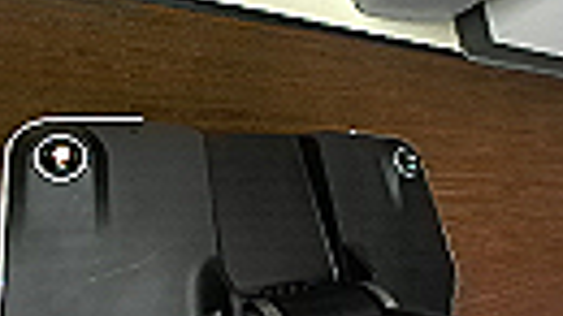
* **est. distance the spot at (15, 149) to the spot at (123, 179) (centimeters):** 11
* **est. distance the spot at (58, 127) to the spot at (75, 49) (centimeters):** 37
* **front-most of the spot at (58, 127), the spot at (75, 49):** spot at (58, 127)
